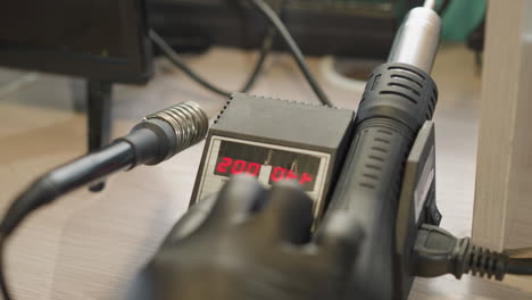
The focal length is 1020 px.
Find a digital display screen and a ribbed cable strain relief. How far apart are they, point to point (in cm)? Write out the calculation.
Digital display screen: at (267, 164), depth ≈ 66.3 cm
Ribbed cable strain relief: at (480, 261), depth ≈ 67.9 cm
Gap across the image ≈ 15.5 cm
Depth gap = 67.9 − 66.3 = 1.6 cm
Straight-line distance = √(gap across the image² + depth gap²) = √(15.5² + 1.6²) = 15.6 cm
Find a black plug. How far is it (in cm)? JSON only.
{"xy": [454, 256], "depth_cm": 67.3}
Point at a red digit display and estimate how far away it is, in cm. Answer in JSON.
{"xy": [255, 172], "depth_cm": 66.5}
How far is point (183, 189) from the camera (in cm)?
85.7
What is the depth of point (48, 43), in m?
0.954
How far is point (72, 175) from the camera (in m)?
0.599
